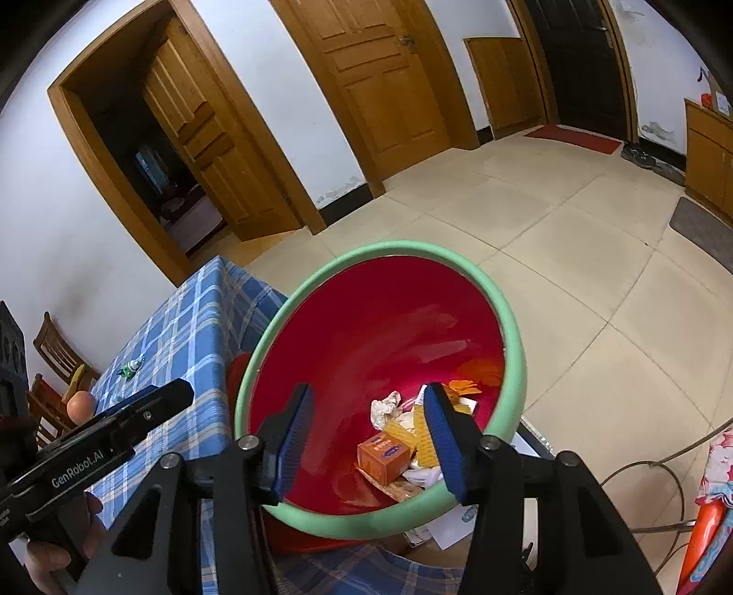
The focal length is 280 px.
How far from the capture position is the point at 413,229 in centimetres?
129.0

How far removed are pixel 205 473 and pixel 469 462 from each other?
7.9 centimetres

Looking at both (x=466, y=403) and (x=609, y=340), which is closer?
(x=466, y=403)

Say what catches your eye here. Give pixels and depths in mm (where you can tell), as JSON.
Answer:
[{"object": "red bin", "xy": [514, 348], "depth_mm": 150}, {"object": "cable", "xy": [663, 466]}, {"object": "orange box", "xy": [383, 458], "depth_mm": 306}]

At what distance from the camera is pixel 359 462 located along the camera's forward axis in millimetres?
333

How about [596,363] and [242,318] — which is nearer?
[242,318]

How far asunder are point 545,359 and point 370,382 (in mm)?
538

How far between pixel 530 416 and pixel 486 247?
0.683 meters

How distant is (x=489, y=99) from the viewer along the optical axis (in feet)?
4.937

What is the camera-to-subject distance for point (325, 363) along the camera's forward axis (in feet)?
1.093

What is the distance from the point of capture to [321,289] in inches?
11.51

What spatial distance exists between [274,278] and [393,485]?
4.675 ft

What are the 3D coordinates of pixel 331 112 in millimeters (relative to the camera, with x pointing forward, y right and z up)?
(1270, -201, 1162)

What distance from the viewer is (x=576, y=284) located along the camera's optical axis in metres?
0.735

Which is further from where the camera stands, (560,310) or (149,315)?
(149,315)

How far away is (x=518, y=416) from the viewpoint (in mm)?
135

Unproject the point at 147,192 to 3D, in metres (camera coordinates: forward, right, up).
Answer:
(2.696, -3.029, 1.724)

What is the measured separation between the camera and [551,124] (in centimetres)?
168.5
